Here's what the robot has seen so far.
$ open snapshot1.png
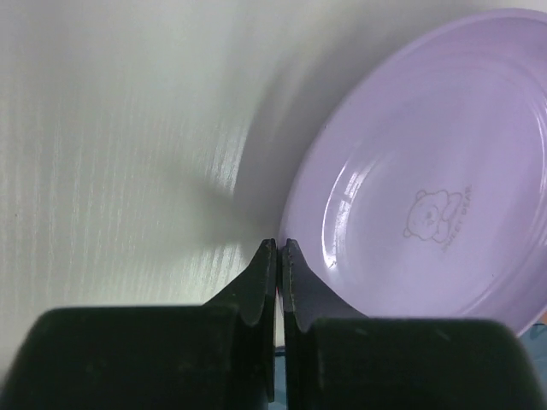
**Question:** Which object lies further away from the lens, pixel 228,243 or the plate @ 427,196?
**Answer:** plate @ 427,196

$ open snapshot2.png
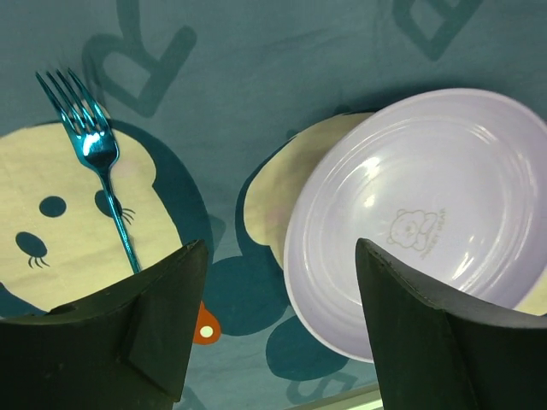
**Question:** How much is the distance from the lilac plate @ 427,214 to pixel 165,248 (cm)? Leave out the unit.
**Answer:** 18.4

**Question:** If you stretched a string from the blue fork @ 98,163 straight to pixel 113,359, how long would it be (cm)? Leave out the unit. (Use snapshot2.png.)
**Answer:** 15.6

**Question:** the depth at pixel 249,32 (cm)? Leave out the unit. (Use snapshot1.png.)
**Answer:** 12.4

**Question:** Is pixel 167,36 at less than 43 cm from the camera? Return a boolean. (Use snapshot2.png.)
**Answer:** true

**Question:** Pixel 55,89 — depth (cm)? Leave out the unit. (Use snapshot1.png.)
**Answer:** 10.5

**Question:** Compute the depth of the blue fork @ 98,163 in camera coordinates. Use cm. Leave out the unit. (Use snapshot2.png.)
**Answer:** 19.5

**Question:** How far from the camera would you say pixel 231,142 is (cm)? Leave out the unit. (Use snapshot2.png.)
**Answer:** 20.2

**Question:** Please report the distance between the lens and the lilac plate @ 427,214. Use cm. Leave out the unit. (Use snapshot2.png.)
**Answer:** 23.9

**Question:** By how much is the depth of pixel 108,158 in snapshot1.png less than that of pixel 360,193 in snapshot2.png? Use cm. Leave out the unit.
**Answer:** 10.6

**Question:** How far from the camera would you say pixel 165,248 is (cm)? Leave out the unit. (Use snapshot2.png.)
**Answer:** 21.9

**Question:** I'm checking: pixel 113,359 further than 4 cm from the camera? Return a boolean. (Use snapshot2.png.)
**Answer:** true

